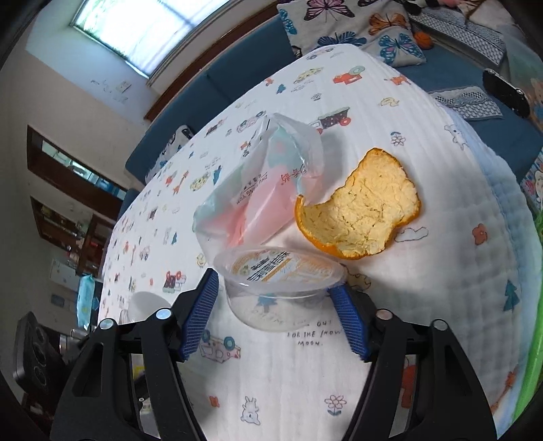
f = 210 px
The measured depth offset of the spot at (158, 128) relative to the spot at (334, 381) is forty-one inches.
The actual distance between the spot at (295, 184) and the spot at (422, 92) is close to six inches.
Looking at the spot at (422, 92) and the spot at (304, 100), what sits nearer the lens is the spot at (422, 92).
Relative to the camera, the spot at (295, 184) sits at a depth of five inches.
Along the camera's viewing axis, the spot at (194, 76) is forty-two inches out.
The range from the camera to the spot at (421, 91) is five inches.
